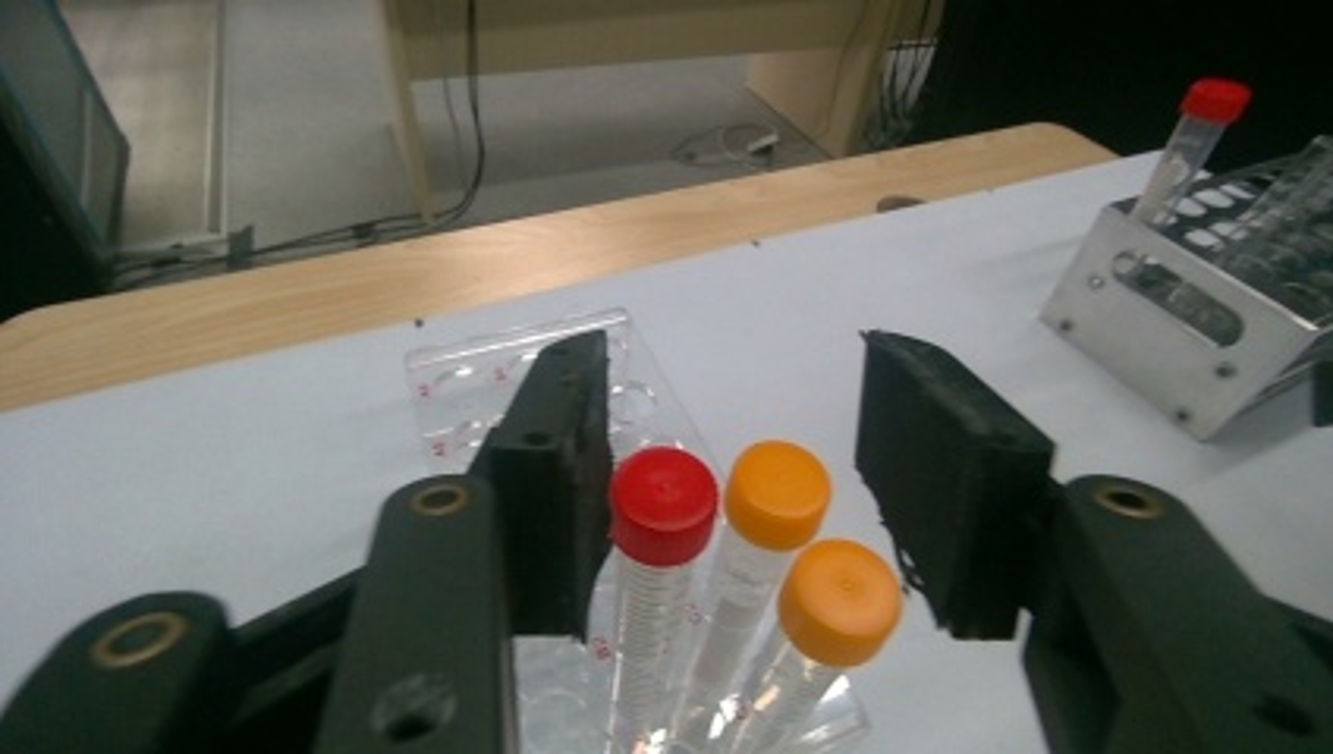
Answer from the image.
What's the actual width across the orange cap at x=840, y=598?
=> 2.0cm
